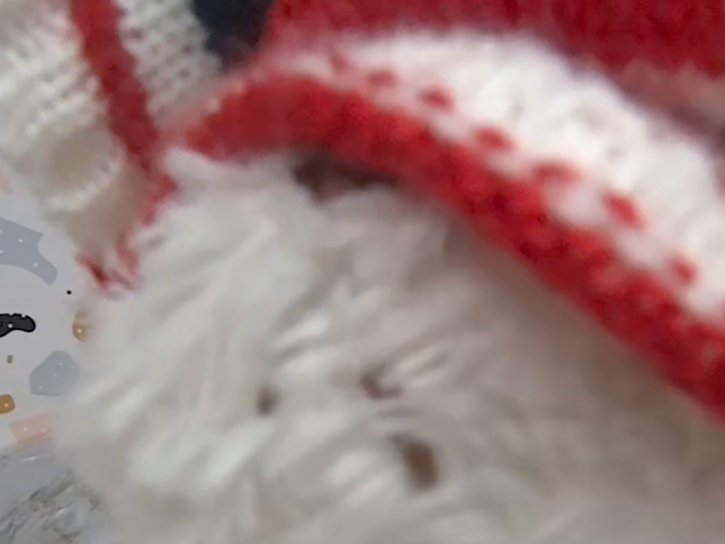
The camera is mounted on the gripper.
Would you say the spot at pixel [100, 81] or the spot at pixel [419, 158] is farther from the camera? Use a full sentence. Answer: Depth comparison of the spot at pixel [100, 81] and the spot at pixel [419, 158]: the farther is the spot at pixel [100, 81].
In this picture, how far from the camera is the spot at pixel [11, 126] (centimeters)? Use a full sentence. Answer: From where the picture was taken, the spot at pixel [11, 126] is about 9.3 centimetres away.
Which of these is closer to the viewer: the spot at pixel [225, 197] or the spot at pixel [144, 87]? Use a full sentence. Answer: Of the spot at pixel [225, 197] and the spot at pixel [144, 87], the lower depth value goes to the spot at pixel [225, 197].
i need the depth for the spot at pixel [225, 324]
Measure in centimeters. Use a full sentence. Answer: The range from the camera to the spot at pixel [225, 324] is 5.9 centimetres.
what depth is the spot at pixel [244, 30] at
Measure in centimeters. Use a full sentence. Answer: The spot at pixel [244, 30] is at a depth of 7.2 centimetres.
